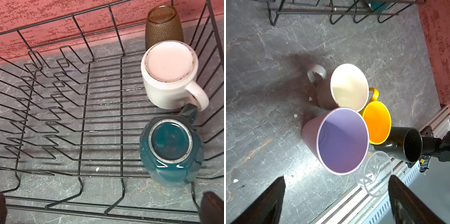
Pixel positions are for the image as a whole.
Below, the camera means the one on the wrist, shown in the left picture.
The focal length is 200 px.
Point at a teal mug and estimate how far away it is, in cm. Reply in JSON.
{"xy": [170, 149], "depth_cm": 22.0}
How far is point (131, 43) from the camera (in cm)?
46.9
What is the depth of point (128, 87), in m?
0.426
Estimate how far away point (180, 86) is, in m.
0.284
